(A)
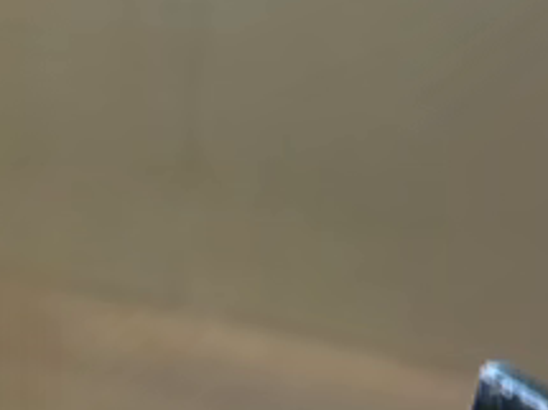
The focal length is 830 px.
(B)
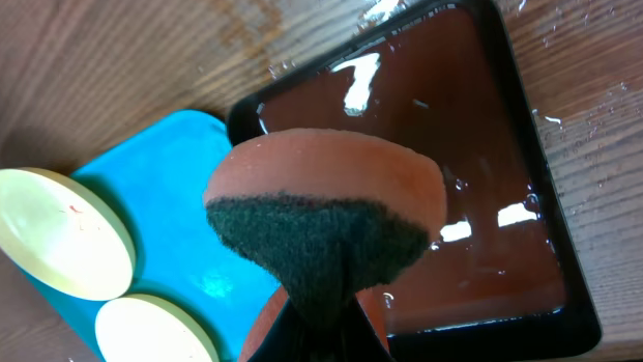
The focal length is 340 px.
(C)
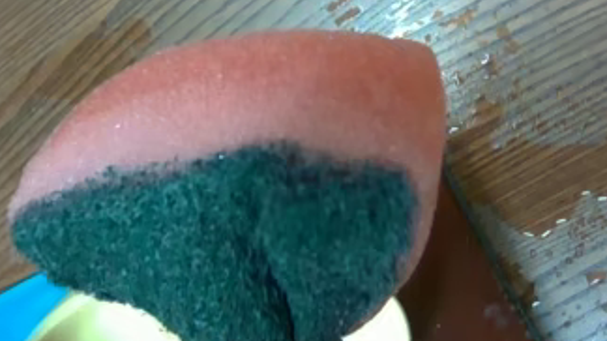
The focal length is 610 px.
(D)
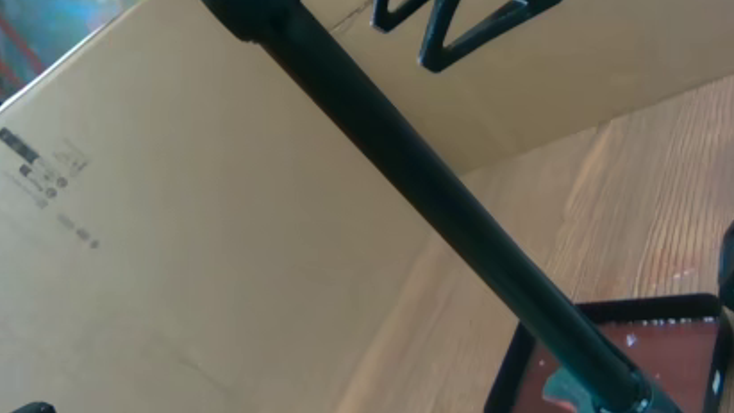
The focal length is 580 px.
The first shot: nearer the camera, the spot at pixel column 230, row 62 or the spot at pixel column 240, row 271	the spot at pixel column 230, row 62
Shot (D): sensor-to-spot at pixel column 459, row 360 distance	93.4cm
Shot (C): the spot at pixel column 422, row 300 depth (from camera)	38.5cm
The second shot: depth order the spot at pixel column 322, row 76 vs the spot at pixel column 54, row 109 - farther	the spot at pixel column 54, row 109
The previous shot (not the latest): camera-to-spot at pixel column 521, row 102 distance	35.2cm
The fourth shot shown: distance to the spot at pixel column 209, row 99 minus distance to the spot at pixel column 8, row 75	-114.9cm
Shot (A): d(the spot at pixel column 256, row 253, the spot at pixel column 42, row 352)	24.8cm
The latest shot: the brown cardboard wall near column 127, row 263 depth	93.5cm
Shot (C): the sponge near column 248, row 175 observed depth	7.0cm
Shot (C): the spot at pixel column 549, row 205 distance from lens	35.9cm
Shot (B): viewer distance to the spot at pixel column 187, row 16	26.0cm
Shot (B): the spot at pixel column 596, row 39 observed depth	19.7cm
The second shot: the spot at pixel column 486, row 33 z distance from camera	21.0cm
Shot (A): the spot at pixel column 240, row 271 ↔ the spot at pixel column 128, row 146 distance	18.1cm
